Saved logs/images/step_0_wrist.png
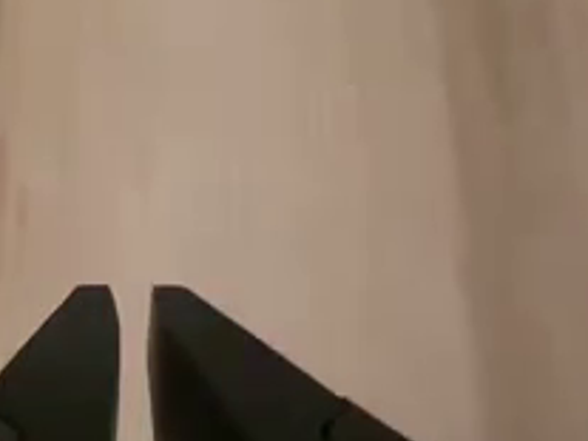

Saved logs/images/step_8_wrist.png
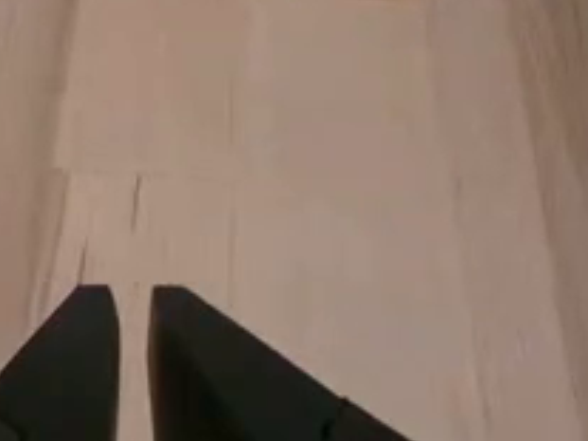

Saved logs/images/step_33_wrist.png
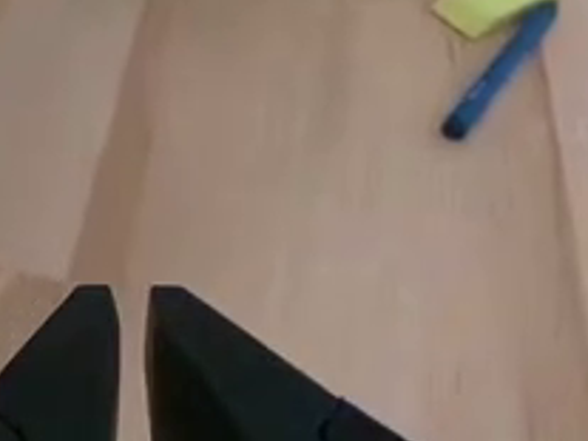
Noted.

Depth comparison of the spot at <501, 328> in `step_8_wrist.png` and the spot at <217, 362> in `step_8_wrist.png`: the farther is the spot at <501, 328> in `step_8_wrist.png`.
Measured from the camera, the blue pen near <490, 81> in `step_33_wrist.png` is 32.2 cm away.
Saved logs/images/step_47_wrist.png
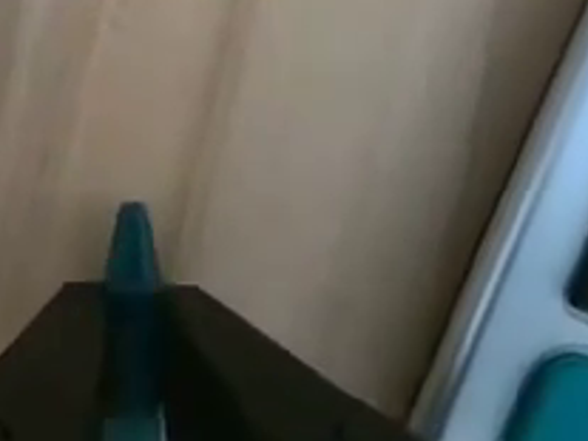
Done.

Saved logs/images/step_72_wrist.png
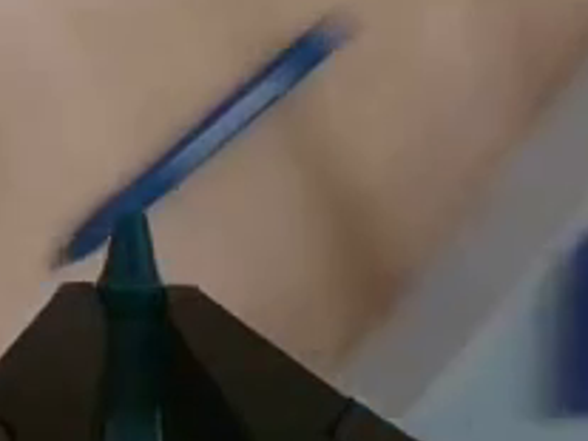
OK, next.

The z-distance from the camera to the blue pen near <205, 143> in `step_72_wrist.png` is 23.2 cm.
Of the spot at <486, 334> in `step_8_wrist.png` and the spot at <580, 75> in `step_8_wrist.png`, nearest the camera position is the spot at <486, 334> in `step_8_wrist.png`.
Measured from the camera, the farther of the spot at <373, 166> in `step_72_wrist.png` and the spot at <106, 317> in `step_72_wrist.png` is the spot at <373, 166> in `step_72_wrist.png`.
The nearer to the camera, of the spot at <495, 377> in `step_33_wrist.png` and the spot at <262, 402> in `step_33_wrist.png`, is the spot at <262, 402> in `step_33_wrist.png`.
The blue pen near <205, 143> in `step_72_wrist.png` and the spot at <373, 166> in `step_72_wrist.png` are 4.2 cm apart.
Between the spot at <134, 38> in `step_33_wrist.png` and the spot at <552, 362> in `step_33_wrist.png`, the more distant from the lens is the spot at <134, 38> in `step_33_wrist.png`.
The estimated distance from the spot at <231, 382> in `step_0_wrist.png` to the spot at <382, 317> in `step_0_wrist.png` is 13.5 cm.
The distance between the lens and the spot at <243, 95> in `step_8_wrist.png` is 23.4 cm.
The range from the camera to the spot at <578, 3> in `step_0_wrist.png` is 23.9 cm.
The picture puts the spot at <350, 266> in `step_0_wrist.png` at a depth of 21.9 cm.
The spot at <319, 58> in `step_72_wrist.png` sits 23.3 cm from the camera.
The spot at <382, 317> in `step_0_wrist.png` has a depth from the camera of 21.4 cm.
